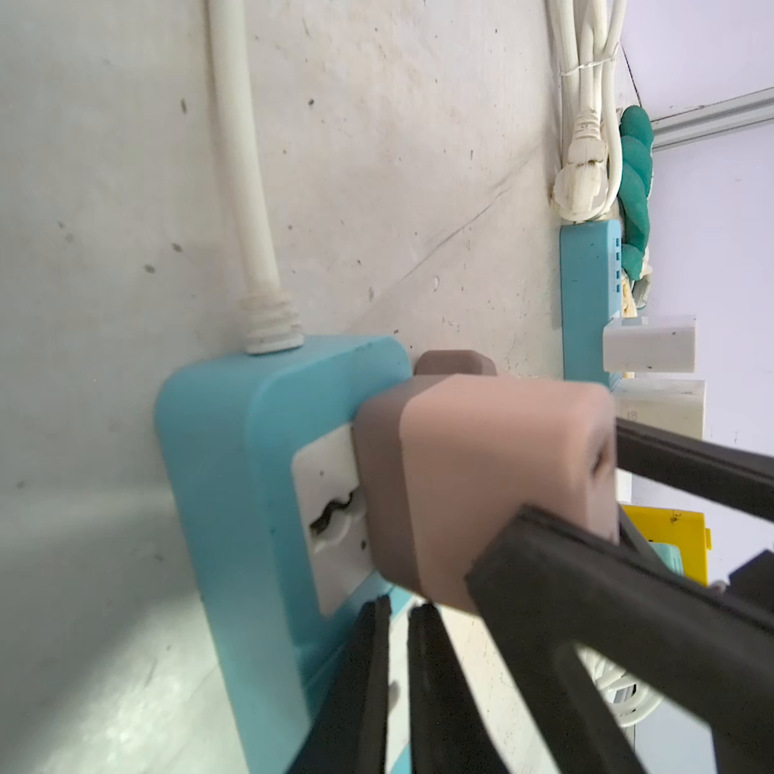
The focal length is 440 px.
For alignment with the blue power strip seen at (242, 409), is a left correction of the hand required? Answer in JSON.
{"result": true}
